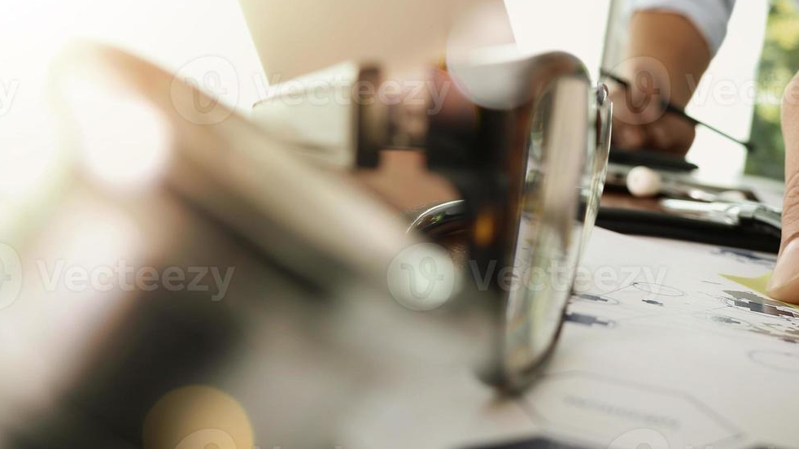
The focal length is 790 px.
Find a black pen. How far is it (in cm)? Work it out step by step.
Position in the image: (679, 111)
Edge pixels: (601, 71), (753, 148)
Span in pixels = √((753 - 601)² + (148 - 71)²) = 170 px
Physical span ≈ 12.4 cm
Depth = focal length × physical span / span in pixels = 790 × 12.4 / 170 = 57.6 cm
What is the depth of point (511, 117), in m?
0.138
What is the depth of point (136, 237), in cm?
12.7
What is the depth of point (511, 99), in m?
0.140
